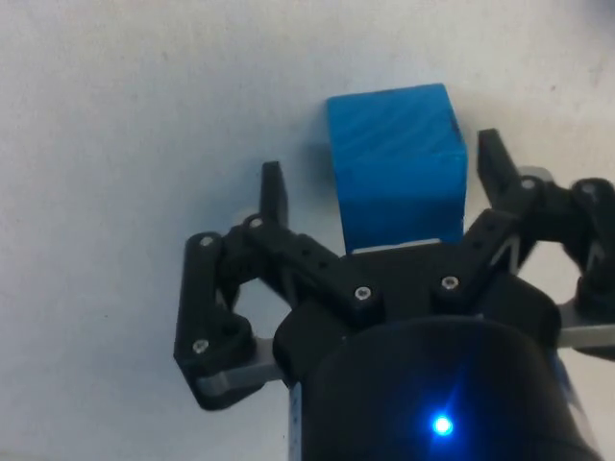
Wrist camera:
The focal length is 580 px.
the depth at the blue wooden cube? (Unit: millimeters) 217 mm.
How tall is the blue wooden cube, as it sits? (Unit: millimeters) 51 mm.
